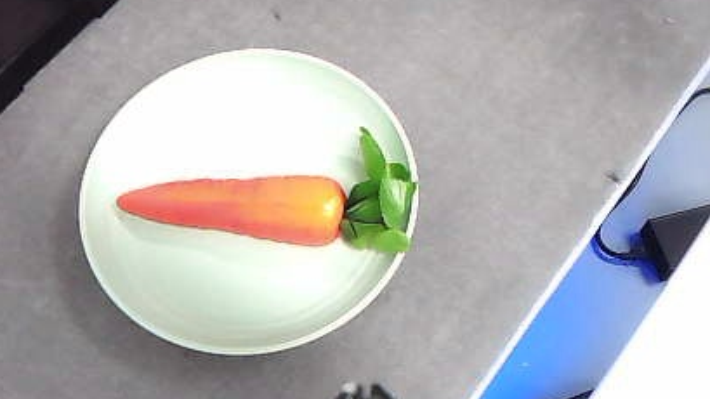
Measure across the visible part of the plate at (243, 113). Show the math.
Physical size ≈ 19.4 cm
Edge pixels: (219, 352), (272, 51)
Size in pixels = √((272 − 219)² + (352 − 51)²) = 306 px
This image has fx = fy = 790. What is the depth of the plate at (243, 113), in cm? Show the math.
Depth = focal length × physical size ÷ size in pixels = 790 × 19.4 ÷ 306 = 50.1 cm
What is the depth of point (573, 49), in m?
0.528
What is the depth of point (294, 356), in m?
0.457
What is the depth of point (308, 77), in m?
0.499
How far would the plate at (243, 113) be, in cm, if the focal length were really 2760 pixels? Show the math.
Depth = focal length × physical size ÷ size in pixels = 2760 × 19.4 ÷ 306 = 175.0 cm
